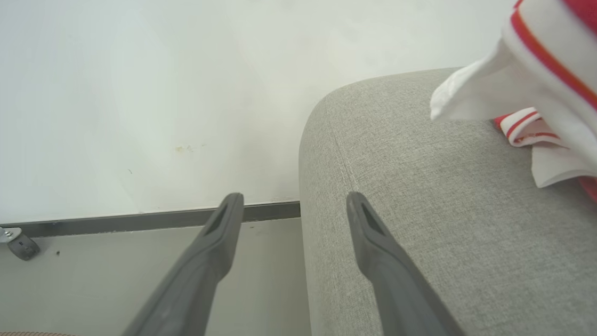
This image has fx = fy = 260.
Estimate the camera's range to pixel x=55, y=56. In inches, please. Depth: 16.8 in.
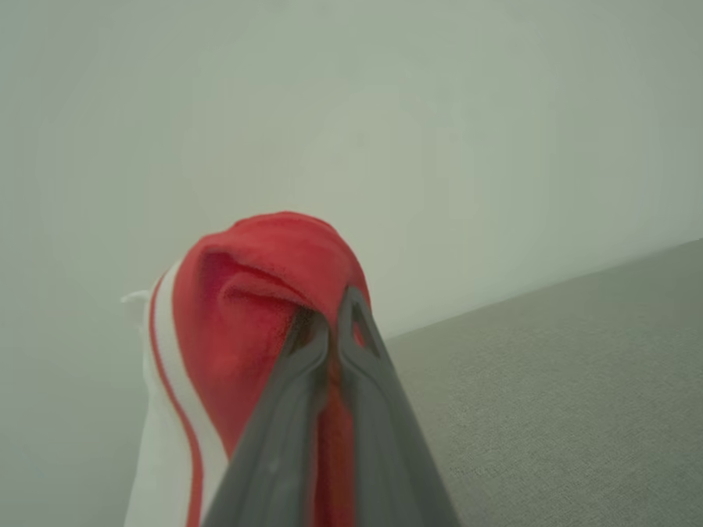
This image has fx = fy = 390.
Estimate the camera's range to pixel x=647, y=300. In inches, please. Depth: 17.5 in.
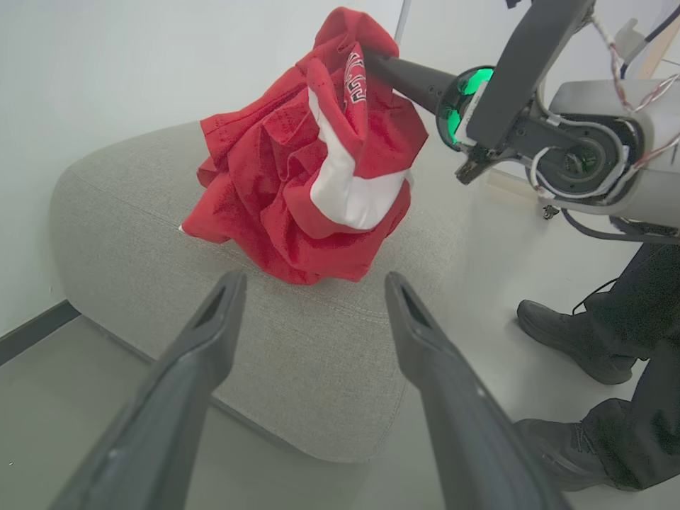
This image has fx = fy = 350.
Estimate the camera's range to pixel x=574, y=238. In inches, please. Depth: 59.2 in.
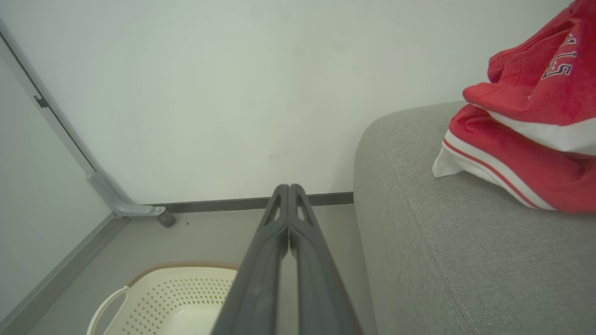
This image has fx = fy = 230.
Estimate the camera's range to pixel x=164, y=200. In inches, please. Depth: 33.5 in.
